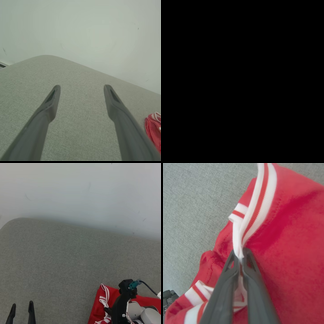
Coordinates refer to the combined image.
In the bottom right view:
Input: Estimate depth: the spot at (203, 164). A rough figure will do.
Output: From the lens, the spot at (203, 164) is about 19cm away.
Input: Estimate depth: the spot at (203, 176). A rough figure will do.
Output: From the lens, the spot at (203, 176) is about 18cm away.
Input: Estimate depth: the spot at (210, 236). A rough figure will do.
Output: From the lens, the spot at (210, 236) is about 16cm away.
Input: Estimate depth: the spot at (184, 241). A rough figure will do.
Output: From the lens, the spot at (184, 241) is about 17cm away.
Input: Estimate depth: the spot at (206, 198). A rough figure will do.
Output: From the lens, the spot at (206, 198) is about 17cm away.
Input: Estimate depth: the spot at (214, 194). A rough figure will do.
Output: From the lens, the spot at (214, 194) is about 17cm away.
